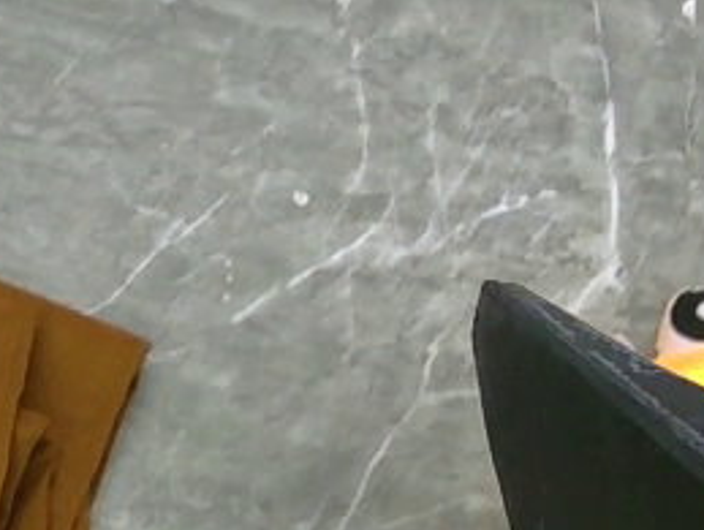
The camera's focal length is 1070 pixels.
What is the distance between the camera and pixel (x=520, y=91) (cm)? 53.0 cm.
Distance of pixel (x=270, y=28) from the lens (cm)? 50.4 cm.
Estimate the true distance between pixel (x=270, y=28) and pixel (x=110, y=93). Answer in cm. 8.7 cm.
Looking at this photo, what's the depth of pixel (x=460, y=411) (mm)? 454 mm.
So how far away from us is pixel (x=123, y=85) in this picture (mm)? 470 mm.
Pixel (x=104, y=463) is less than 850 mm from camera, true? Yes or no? Yes.
